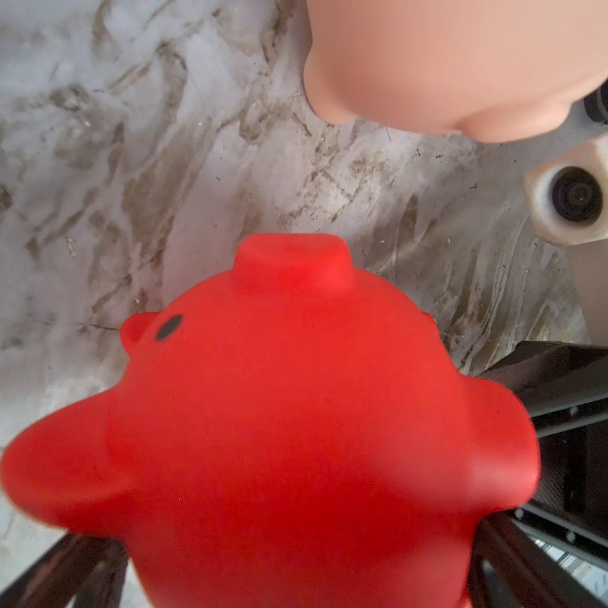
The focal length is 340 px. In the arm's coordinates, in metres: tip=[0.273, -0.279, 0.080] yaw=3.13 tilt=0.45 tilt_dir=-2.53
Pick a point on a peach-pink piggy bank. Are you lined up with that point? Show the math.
Peach-pink piggy bank: at (480, 68)
Spot straight below the gripper: (243, 402)
Gap right in the picture ≈ 0.045 m
Gap up in the picture ≈ 0.106 m
Picture right, in the arm's axes = (cos(yaw), sin(yaw)) = (cos(3.13), sin(3.13)) = (-1.000, 0.012)
Picture up, in the arm's axes = (-sin(yaw), cos(yaw)) = (-0.012, -1.000)
Move = gap right × picture right + gap up × picture up = 0.045 × (-1.000, 0.012) + 0.106 × (-0.012, -1.000) = (-0.046, -0.105) m
Goal = tip + move = (0.273, -0.279) + (-0.046, -0.105) = (0.227, -0.384) m
Distance to move = √((-0.046)² + (-0.105)²) = 0.115 m
Lined up (within 0.02 m)? 0.115 ≥ 0.02, so no
